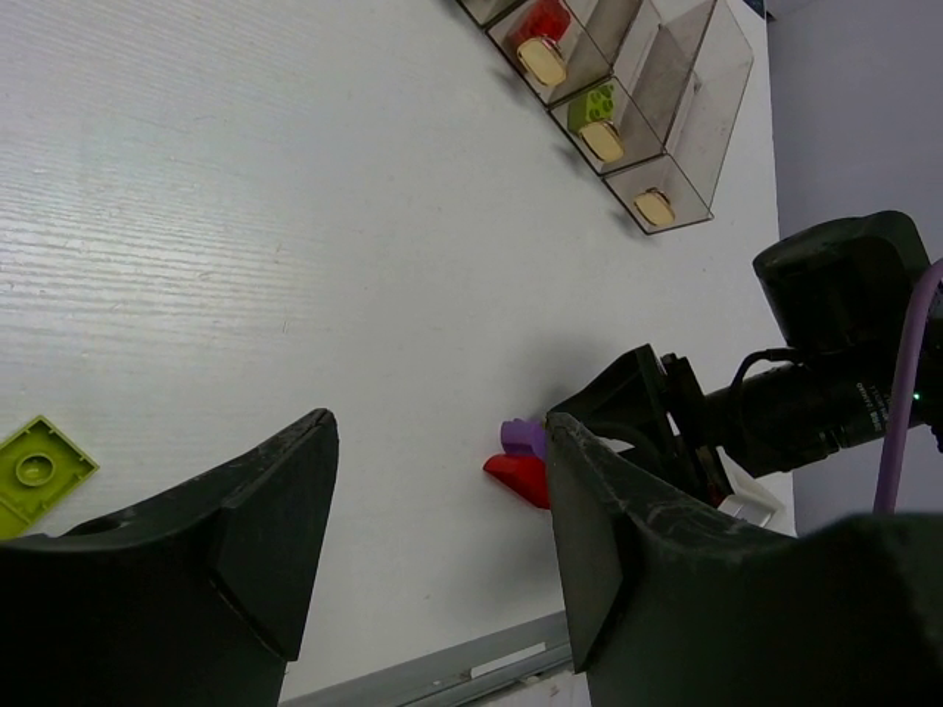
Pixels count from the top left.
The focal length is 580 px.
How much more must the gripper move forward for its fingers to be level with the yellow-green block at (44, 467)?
3.2 centimetres
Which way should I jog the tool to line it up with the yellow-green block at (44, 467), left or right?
left
